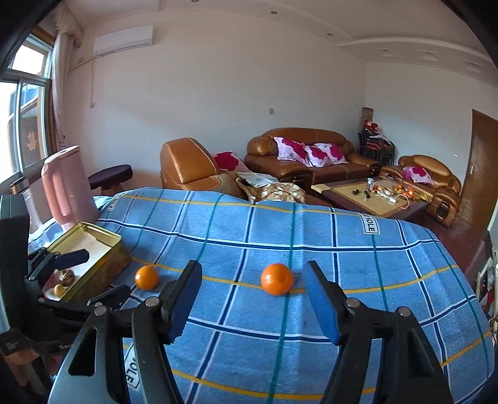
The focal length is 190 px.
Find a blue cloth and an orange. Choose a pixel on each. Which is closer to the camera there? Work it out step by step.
Blue cloth: pixel (248, 345), depth ≈ 18.6 cm
Orange: pixel (277, 279), depth ≈ 24.5 cm
Comparison: 18.6 < 24.5
Answer: blue cloth
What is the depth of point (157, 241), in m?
0.348
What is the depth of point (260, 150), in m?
2.429
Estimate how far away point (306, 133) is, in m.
2.706
